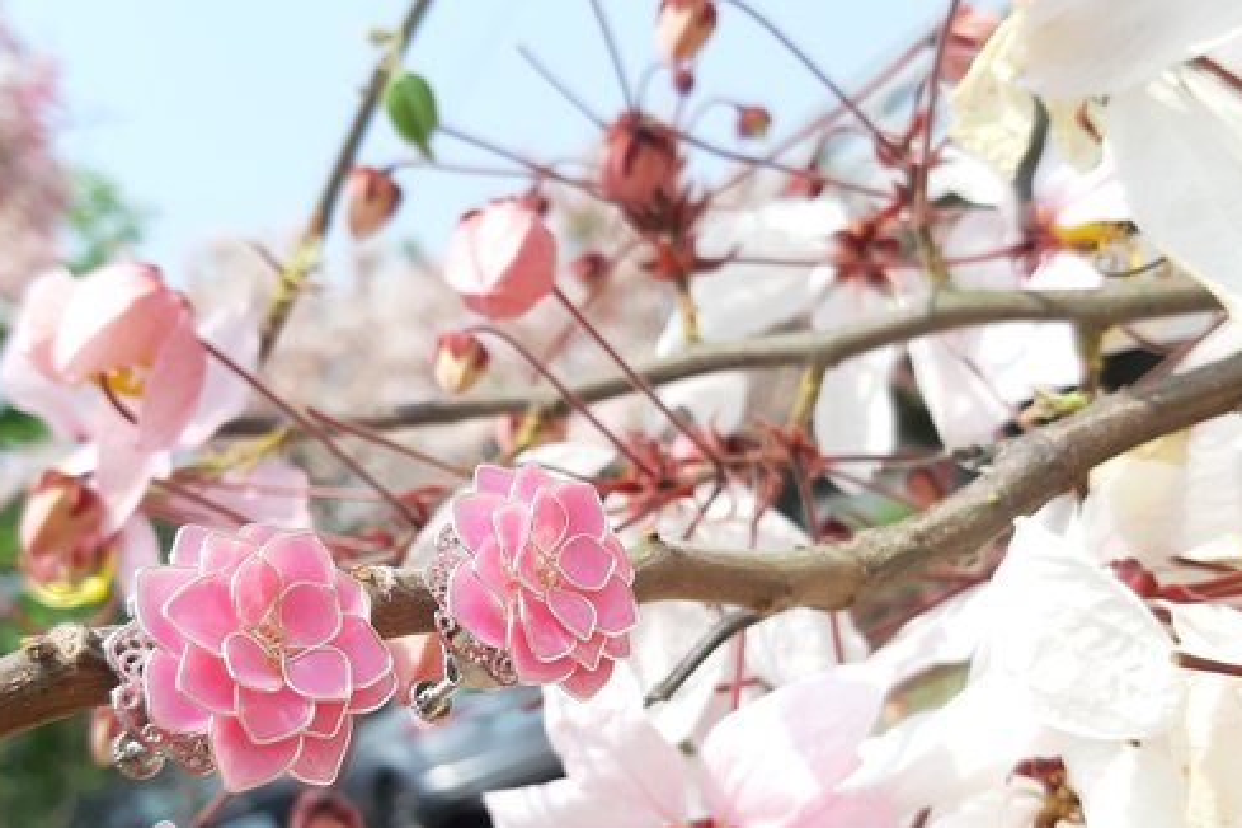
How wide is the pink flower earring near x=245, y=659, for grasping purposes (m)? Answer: approximately 0.018 m
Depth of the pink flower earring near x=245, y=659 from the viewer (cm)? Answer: approximately 15.9 cm
